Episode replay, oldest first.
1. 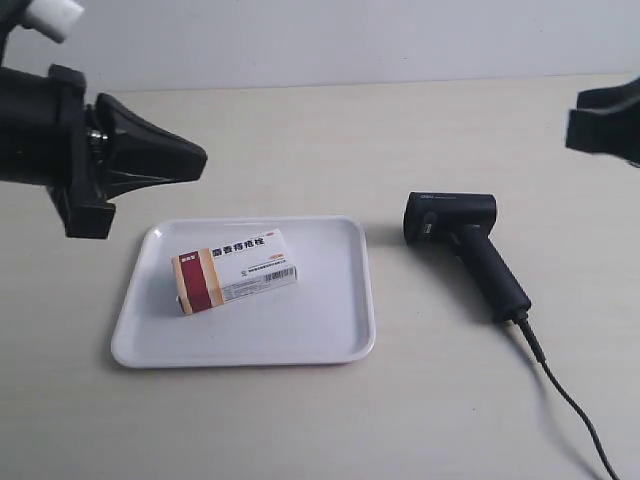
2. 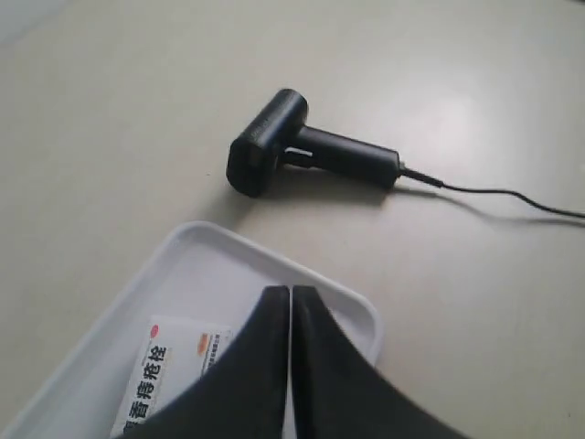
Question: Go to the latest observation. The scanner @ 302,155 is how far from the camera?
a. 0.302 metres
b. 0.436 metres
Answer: b. 0.436 metres

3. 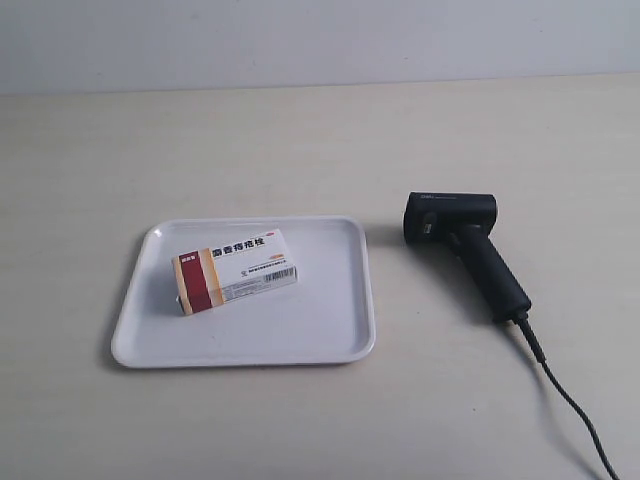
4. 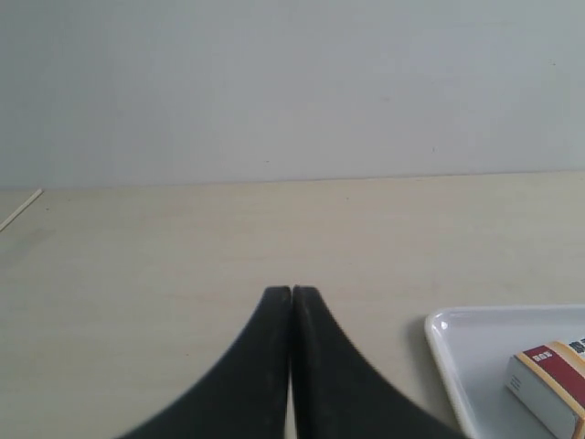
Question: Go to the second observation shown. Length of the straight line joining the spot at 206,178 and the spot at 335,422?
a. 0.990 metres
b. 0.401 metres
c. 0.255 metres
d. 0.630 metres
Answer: b. 0.401 metres

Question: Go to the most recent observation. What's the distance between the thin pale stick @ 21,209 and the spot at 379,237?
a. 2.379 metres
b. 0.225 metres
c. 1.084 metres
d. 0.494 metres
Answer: d. 0.494 metres

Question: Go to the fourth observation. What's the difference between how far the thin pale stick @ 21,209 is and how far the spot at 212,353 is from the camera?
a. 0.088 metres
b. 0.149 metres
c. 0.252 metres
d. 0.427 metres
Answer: c. 0.252 metres

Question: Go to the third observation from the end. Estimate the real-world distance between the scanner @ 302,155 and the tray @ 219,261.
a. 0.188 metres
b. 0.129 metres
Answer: b. 0.129 metres

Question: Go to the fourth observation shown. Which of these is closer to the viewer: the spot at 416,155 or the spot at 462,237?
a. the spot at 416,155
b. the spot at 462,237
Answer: b. the spot at 462,237

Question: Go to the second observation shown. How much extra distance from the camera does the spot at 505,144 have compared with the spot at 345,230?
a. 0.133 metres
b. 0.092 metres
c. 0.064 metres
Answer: b. 0.092 metres

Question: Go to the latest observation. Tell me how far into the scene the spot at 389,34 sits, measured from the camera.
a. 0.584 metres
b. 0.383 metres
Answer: a. 0.584 metres

